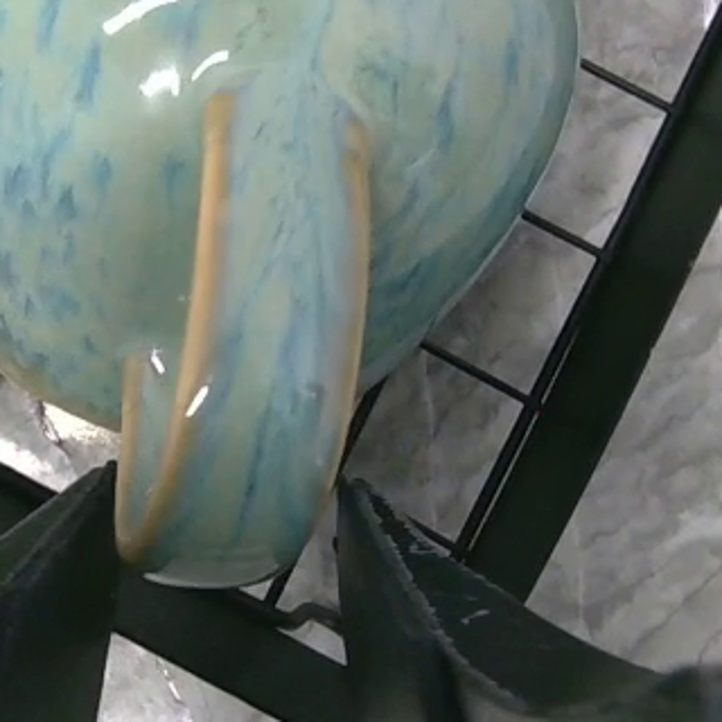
Question: Does the teal-glazed mug have to move farther from or closer to the camera to get to the dish rack at 229,637?
Answer: farther

Question: The dish rack at 229,637 doesn't move. Which direction in the frame, up or down, does the teal-glazed mug have to travel to reach it?
Answer: down

Question: which way must the dish rack at 229,637 travel sideways to end up centred in the photo?
Answer: right

